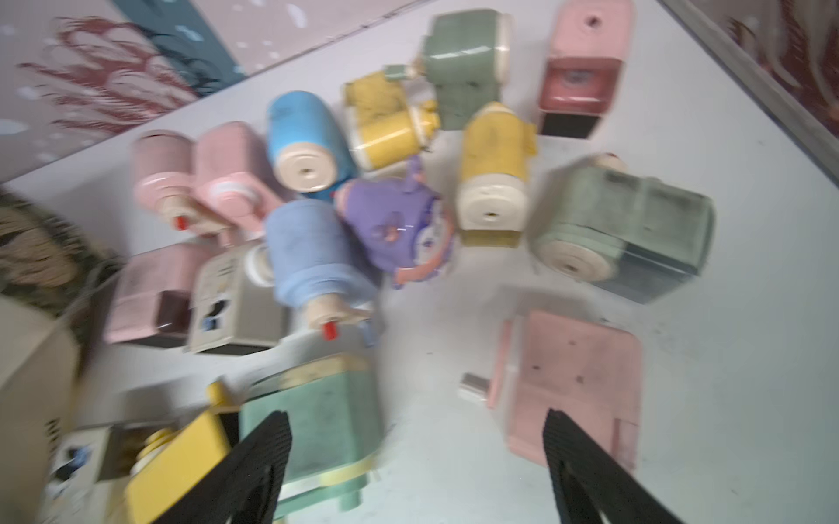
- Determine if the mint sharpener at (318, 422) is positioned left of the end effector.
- Yes.
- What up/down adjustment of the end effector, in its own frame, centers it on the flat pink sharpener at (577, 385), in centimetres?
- Go 4.1 cm down.
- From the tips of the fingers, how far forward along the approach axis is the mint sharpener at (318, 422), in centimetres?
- Approximately 5.9 cm.
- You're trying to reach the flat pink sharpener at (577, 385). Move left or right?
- I'd say right.
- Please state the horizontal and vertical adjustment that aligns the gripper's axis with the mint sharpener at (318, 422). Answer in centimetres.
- The gripper should go 6.3 cm left and 7.9 cm down.
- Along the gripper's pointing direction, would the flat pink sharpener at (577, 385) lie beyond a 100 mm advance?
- No.
